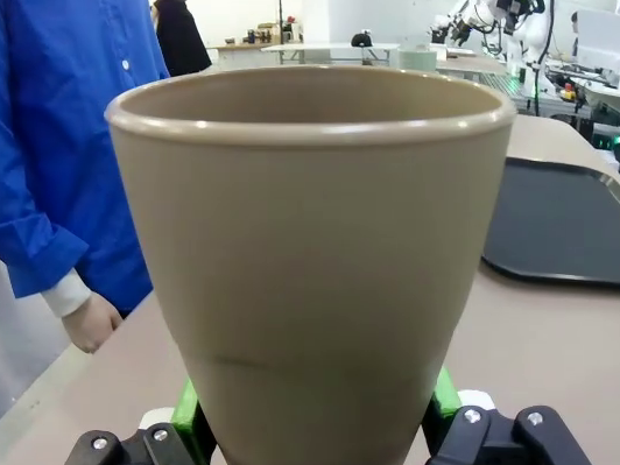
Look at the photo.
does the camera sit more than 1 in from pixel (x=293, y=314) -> Yes.
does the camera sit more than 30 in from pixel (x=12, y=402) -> Yes.
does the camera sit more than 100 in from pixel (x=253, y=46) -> Yes.
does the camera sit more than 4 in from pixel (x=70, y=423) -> Yes.
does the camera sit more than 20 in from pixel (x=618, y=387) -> No.
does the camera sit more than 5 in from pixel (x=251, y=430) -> No.
